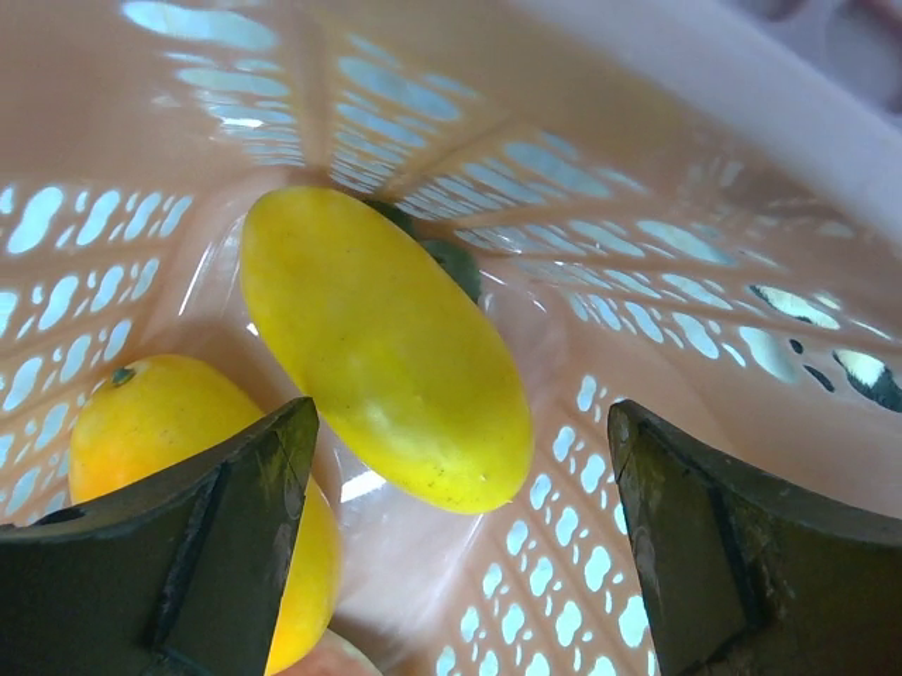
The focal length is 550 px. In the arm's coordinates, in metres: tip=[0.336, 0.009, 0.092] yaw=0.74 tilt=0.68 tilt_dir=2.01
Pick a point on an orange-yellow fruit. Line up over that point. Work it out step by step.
Orange-yellow fruit: at (148, 423)
Where the gripper would land: (461, 409)
Error right in the image ≈ -0.083 m
Error up in the image ≈ -0.004 m
Image right, in the arm's axes = (cos(yaw), sin(yaw)) = (cos(0.74), sin(0.74)) = (0.738, 0.674)
Image up, in the arm's axes = (-sin(yaw), cos(yaw)) = (-0.674, 0.738)
Move = error right · image right + error up · image up = -0.083 · (0.738, 0.674) + (-0.004) · (-0.674, 0.738) = (-0.059, -0.059) m
Target = tip + move = (0.336, 0.009) + (-0.059, -0.059) = (0.277, -0.050) m
Distance to move = √((-0.059)² + (-0.059)²) = 0.083 m
Already lined up (within 0.02 m)? 0.083 ≥ 0.02, so no
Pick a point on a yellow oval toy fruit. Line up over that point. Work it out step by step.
Yellow oval toy fruit: at (381, 345)
Where the gripper would land: (461, 409)
Error right in the image ≈ -0.021 m
Error up in the image ≈ 0.018 m
Image right, in the arm's axes = (cos(yaw), sin(yaw)) = (cos(0.74), sin(0.74)) = (0.738, 0.674)
Image up, in the arm's axes = (-sin(yaw), cos(yaw)) = (-0.674, 0.738)
Move = error right · image right + error up · image up = -0.021 · (0.738, 0.674) + 0.018 · (-0.674, 0.738) = (-0.028, -0.001) m
Target = tip + move = (0.336, 0.009) + (-0.028, -0.001) = (0.308, 0.008) m
Distance to move = √((-0.028)² + (-0.001)²) = 0.028 m
Already lined up (within 0.02 m)? 0.028 ≥ 0.02, so no
